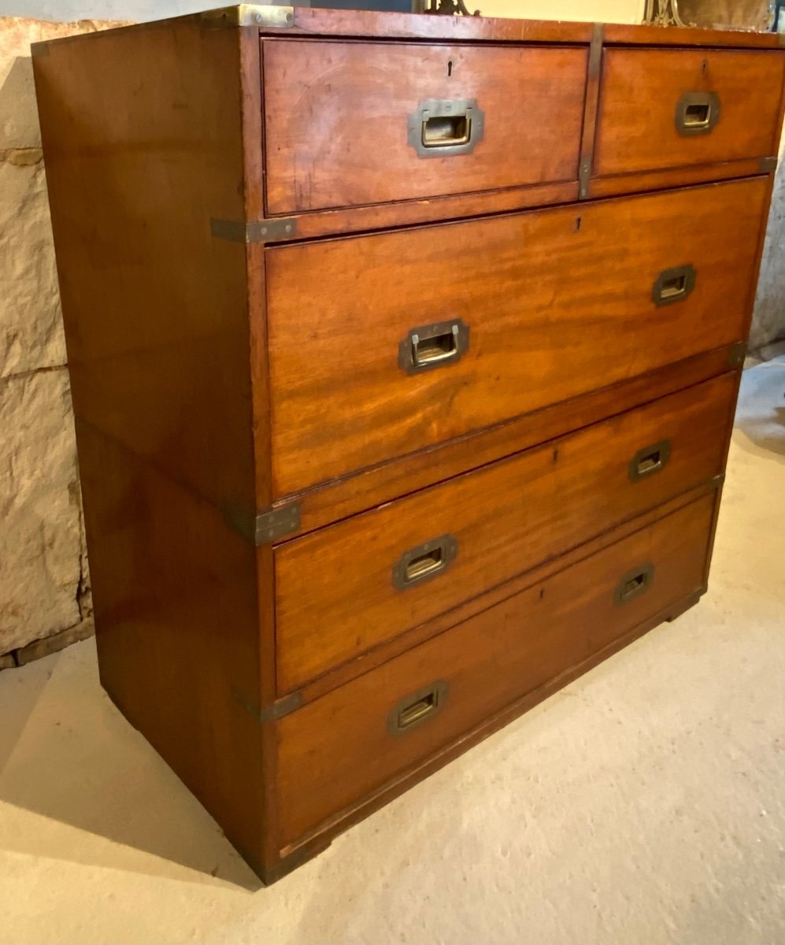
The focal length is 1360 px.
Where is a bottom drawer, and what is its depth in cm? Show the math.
Pixel: (482, 670)
Edge pixels: (282, 791), (709, 530)
Span in the image = √((709 - 282)² + (791 - 530)²) = 500 px
True span ≈ 73.1 cm
Depth = focal length × true span / span in the image = 1360 × 73.1 / 500 = 198.8 cm
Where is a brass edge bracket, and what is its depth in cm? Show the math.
Pixel: (591, 74)
Edge pixels: (582, 198), (599, 23)
Span in the image = √((599 - 582)² + (198 - 23)²) = 176 px
True span ≈ 22.5 cm
Depth = focal length × true span / span in the image = 1360 × 22.5 / 176 = 173.9 cm
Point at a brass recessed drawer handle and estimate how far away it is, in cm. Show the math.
Pixel: (446, 127)
Edge pixels: (408, 135), (483, 118)
Span in the image = √((483 - 408)² + (135 - 118)²) = 77 px
True span ≈ 9.2 cm
Depth = focal length × true span / span in the image = 1360 × 9.2 / 77 = 162.5 cm
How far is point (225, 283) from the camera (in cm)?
151.9
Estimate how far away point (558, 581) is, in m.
2.07
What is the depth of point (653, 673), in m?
2.26
